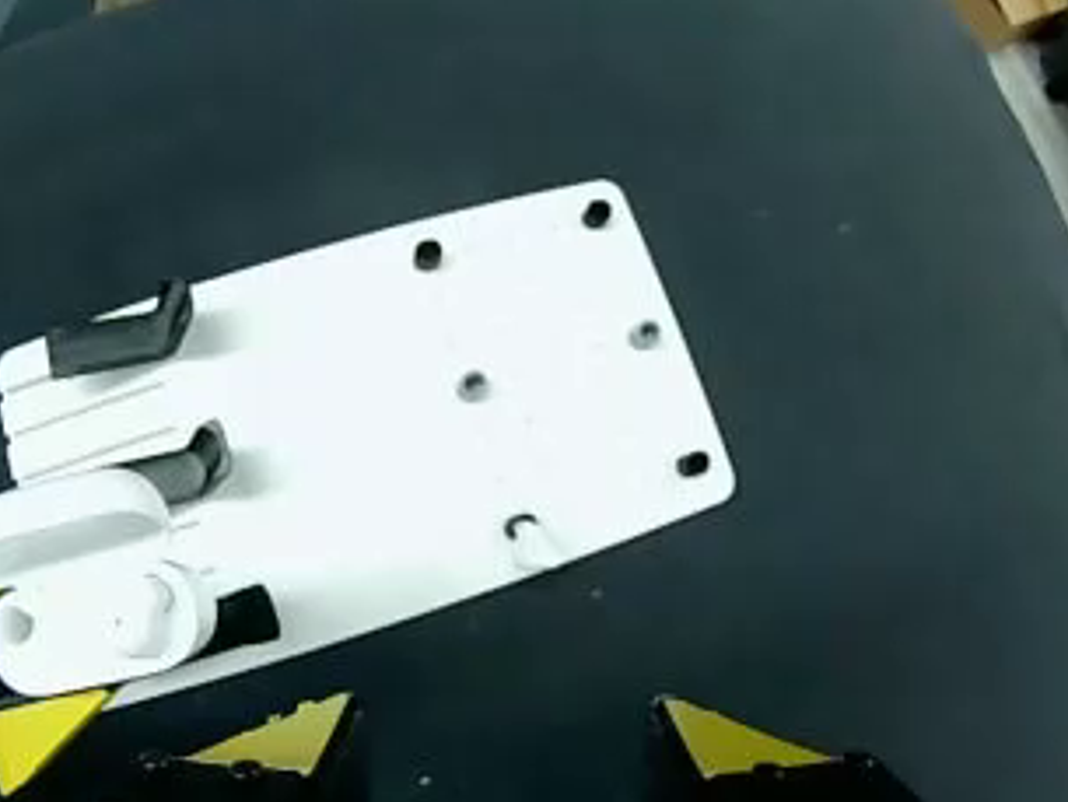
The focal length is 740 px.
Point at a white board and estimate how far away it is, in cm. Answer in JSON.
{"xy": [460, 425], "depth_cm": 30.1}
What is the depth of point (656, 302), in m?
0.33
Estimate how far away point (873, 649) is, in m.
0.33
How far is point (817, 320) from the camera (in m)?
0.35
